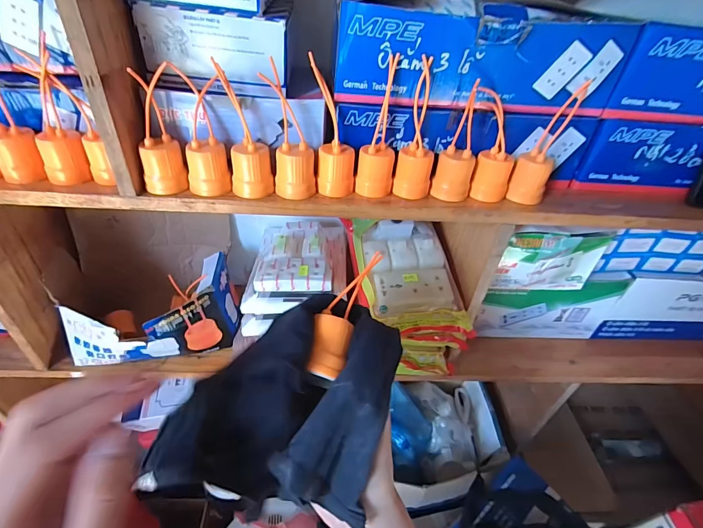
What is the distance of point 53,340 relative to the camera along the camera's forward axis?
0.52m

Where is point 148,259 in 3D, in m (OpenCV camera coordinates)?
(-0.348, -0.008, 0.599)

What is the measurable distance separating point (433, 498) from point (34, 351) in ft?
2.26

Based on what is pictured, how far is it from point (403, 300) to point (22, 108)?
1.532ft

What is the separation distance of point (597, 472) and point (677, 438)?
9.01 inches

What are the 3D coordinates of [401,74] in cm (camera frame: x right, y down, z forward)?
(4.8, -18.6, 35.4)

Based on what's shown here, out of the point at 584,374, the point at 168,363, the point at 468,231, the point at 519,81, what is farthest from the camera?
the point at 584,374

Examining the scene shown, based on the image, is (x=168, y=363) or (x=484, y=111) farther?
(x=168, y=363)

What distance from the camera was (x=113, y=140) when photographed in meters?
0.32

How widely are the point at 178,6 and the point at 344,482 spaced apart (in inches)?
16.41

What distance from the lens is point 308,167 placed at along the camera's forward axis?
0.37 m

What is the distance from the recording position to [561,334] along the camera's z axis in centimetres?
65.3

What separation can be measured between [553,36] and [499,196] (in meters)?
0.15

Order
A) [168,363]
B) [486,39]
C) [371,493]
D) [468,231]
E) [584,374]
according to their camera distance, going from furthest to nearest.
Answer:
1. [584,374]
2. [168,363]
3. [468,231]
4. [486,39]
5. [371,493]

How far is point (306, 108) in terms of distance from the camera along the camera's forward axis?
36.7 centimetres

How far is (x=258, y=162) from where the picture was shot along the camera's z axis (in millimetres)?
354

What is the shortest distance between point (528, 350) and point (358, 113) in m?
0.51

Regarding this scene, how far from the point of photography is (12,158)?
0.35m

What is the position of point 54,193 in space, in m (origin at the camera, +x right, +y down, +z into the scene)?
(-0.302, -0.071, 0.352)

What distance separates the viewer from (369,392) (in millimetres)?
235

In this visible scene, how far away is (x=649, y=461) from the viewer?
82.9 cm

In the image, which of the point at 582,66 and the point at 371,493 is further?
the point at 582,66

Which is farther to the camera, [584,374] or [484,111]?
[584,374]
